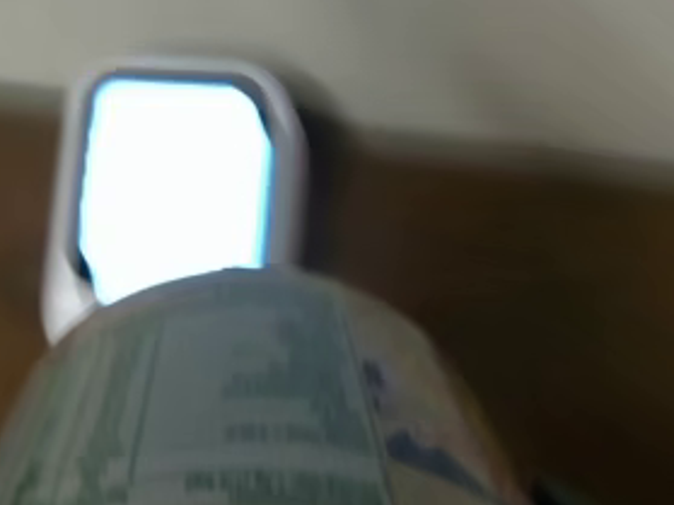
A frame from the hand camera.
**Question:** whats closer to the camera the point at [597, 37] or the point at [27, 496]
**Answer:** point at [27, 496]

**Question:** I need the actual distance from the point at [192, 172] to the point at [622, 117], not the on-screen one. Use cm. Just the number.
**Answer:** 20.0

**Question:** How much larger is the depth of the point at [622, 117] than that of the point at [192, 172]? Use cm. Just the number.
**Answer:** 8.2

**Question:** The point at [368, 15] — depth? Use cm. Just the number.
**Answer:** 33.5

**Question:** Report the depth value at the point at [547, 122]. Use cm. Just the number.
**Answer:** 38.0

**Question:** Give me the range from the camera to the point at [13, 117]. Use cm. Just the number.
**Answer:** 39.4

